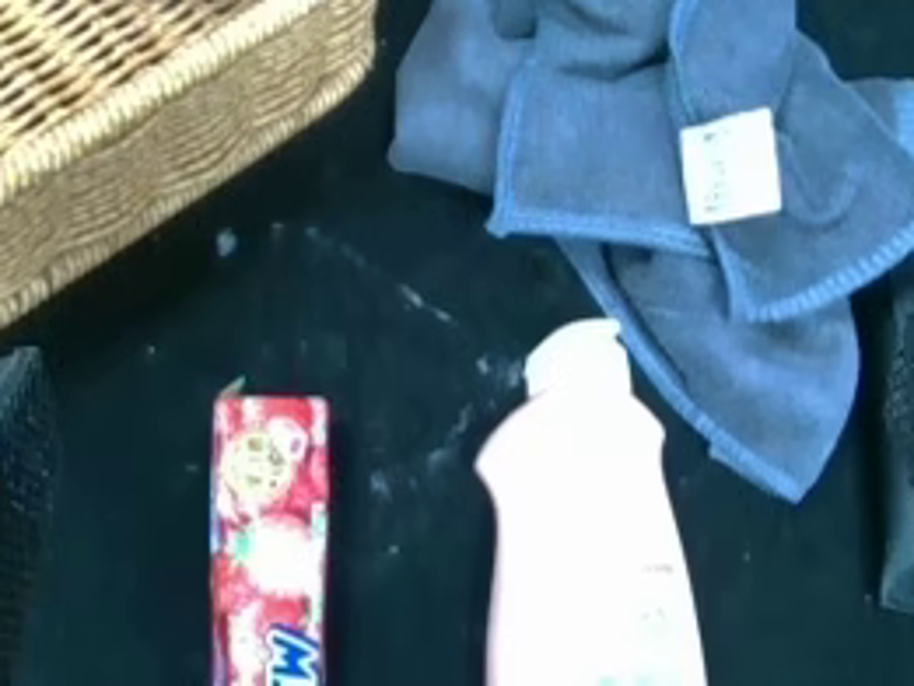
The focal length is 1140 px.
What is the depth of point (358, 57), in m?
0.332
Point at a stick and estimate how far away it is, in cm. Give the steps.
Position in the image: (271, 656)
Opposite edges: (211, 666), (323, 666)
Size in pixels = 323 − 211 = 112 px
Real size ≈ 2.7 cm
Depth = focal length × real size ÷ size in pixels = 1140 × 2.7 ÷ 112 = 27.5 cm
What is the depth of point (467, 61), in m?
0.330
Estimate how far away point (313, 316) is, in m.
0.324
